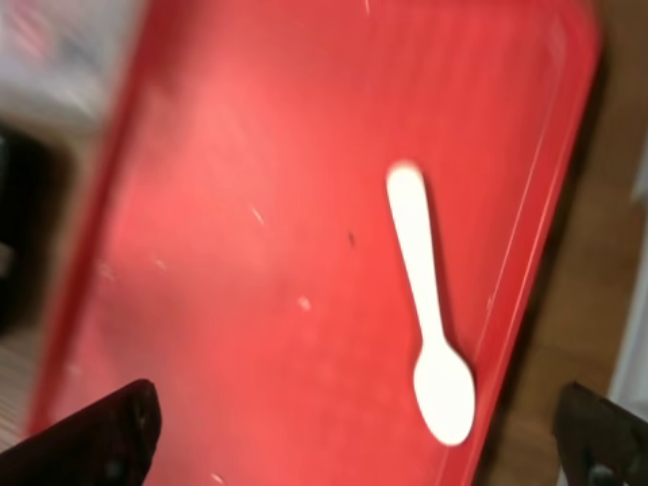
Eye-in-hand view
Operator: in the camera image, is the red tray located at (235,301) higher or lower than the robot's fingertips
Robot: higher
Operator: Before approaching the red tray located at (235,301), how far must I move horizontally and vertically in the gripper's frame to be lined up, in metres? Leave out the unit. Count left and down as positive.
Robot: 0.081, 0.086
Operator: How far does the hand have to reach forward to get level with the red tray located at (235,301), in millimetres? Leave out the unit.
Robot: 177
